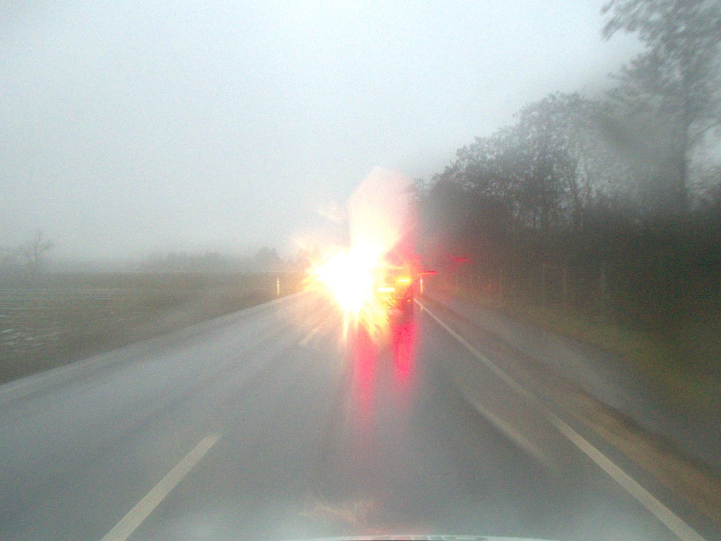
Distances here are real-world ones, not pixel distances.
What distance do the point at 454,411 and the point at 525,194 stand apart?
105ft

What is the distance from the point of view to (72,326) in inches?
1309

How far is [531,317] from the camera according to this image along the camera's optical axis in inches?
976

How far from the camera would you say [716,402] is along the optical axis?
970cm

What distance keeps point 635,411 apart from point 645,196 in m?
18.6

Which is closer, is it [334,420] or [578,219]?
[334,420]

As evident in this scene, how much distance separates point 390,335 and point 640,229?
8.49 meters

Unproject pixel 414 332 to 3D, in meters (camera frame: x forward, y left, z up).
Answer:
(21.73, -1.62, -1.78)

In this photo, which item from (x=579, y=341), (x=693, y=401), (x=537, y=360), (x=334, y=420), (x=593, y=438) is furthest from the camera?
(x=579, y=341)

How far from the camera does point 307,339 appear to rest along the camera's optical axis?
51.8 ft

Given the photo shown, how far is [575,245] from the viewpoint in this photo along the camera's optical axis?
99.5ft

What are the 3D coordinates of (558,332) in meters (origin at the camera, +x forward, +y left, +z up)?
(20.07, -5.50, -1.66)

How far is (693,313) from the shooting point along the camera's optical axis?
56.6 feet

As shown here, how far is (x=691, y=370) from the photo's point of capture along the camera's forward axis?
1215 centimetres

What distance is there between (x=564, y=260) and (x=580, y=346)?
14.7 metres

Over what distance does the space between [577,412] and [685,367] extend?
5.28 m

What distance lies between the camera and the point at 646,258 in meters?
20.4

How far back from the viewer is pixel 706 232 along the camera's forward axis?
18242mm

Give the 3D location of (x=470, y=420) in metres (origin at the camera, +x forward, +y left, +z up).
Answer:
(7.39, -1.12, -1.46)

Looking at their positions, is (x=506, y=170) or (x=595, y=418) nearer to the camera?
(x=595, y=418)

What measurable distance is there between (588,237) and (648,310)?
1259 cm

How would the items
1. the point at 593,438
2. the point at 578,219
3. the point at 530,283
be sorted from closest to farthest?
1. the point at 593,438
2. the point at 578,219
3. the point at 530,283

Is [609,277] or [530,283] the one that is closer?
[609,277]
